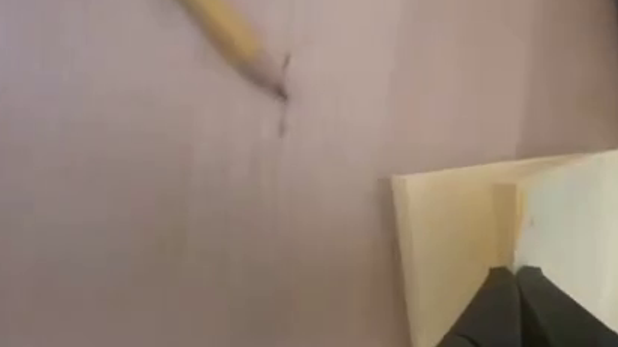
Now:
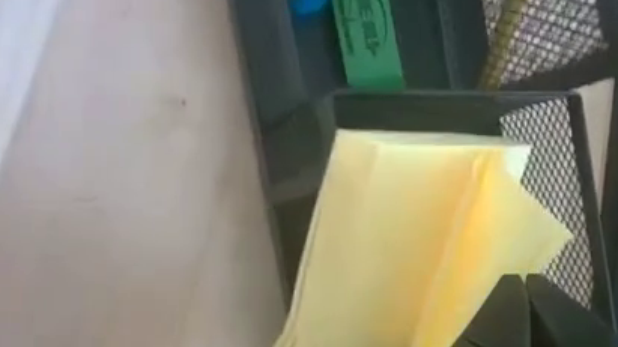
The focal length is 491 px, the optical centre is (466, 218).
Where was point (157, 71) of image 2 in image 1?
[582, 73]
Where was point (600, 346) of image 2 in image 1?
on the gripper
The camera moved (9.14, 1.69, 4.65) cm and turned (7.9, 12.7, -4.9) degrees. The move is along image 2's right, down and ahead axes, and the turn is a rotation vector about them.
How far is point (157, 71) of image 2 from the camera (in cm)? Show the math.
Match in image 1: (582, 73)
Lens distortion: small
Without the rotation = (582, 73) rotated by (-7.9, -12.7, 4.9) degrees = (478, 153)
Disparity in x = 478 − 157 = 321 px
Pixels from centre = 478 − 466 = 12 px
Depth = (focal length × move right − pixels from centre × move ahead) / disparity = (491 × 9.14 − 12 × 4.65) / 321 = (4487.74 − 55.8) / 321 = 4431.94 / 321 = 13.8 cm
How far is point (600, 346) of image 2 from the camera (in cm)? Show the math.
Match in image 1: it moves with the camera, so can't triangulate
Depth by eye ≈ 7.0 cm
